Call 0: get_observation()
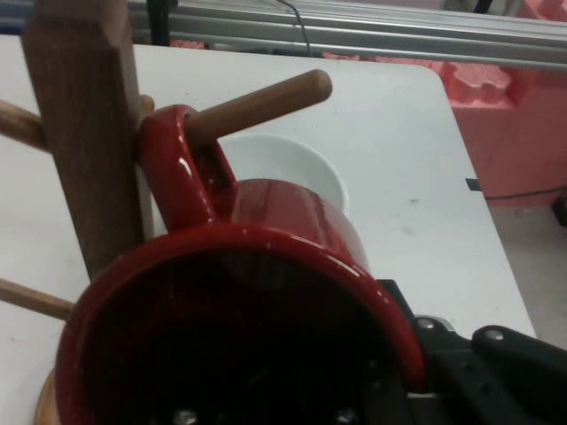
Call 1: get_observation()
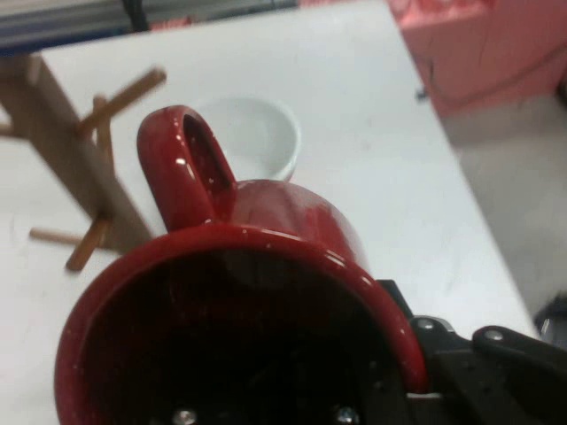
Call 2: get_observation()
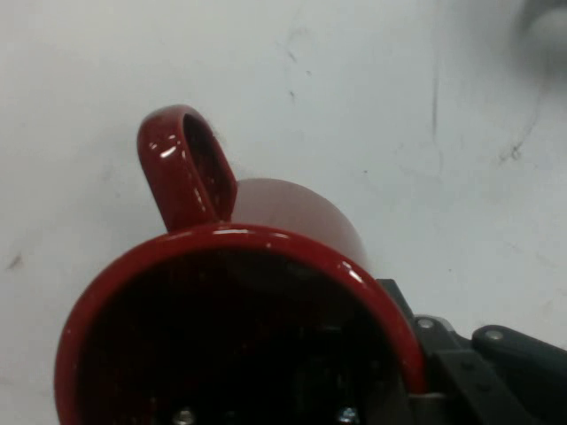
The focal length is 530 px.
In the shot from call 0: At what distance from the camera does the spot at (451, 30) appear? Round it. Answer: roughly 0.88 meters
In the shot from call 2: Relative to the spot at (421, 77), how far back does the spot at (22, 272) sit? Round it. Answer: roughly 0.04 meters
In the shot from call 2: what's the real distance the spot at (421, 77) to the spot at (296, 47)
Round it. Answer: roughly 0.06 meters
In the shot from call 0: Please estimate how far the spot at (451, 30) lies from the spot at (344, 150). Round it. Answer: roughly 0.43 meters
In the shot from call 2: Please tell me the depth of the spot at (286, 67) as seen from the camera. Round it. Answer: roughly 0.25 meters
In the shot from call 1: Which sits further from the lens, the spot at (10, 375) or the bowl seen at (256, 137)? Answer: the bowl seen at (256, 137)
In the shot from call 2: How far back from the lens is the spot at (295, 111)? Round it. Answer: roughly 0.25 meters
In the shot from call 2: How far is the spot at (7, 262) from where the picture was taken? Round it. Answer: roughly 0.29 meters
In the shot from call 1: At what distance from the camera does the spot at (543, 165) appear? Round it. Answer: roughly 1.33 meters
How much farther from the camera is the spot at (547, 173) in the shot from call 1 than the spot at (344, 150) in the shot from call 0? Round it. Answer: 0.73 meters
